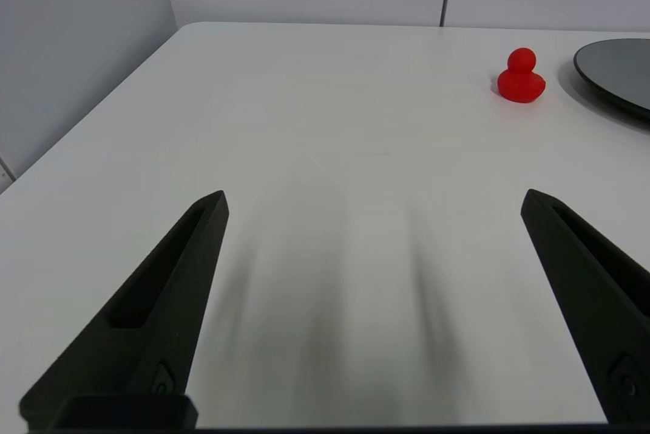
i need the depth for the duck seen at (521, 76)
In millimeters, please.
That's 382 millimeters.

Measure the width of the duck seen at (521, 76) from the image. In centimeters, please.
Something like 4.1 centimeters.

